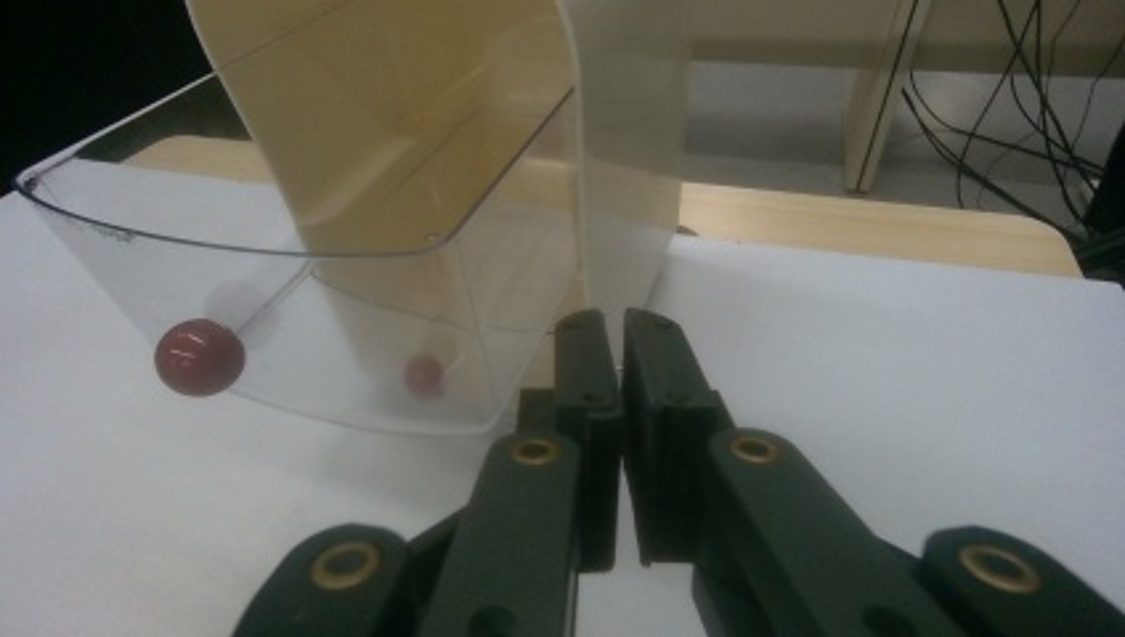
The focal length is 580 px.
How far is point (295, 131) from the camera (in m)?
0.213
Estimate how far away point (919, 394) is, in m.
0.270
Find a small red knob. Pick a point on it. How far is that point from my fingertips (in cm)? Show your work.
Where the fingertips would meet: at (607, 352), depth ≈ 11.2 cm
Small red knob: at (200, 351), depth ≈ 12.2 cm
Ahead = object depth − fingertip depth = 12.2 − 11.2 = 1.0 cm
Right of the fingertips ≈ -8.6 cm
Down from the fingertips ≈ 0.1 cm
Total distance = √(ahead² + right² + down²) = √(1.0² + (-8.6)² + 0.1²) = 8.7 cm
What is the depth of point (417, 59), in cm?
27.2
